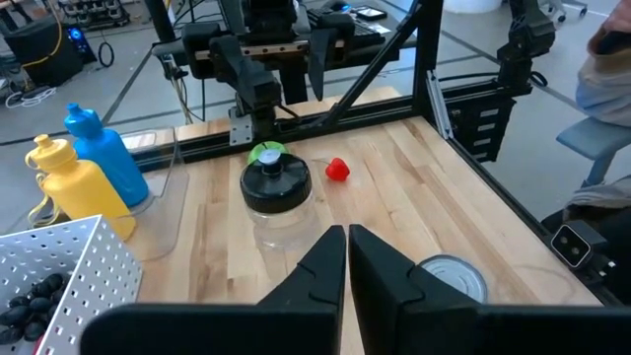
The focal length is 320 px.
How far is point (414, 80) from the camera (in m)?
0.696
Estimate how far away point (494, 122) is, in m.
0.779
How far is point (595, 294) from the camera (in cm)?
38.3
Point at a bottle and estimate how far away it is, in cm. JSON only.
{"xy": [100, 146], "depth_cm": 50.9}
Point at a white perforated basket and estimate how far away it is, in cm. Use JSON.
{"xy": [62, 255], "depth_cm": 43.3}
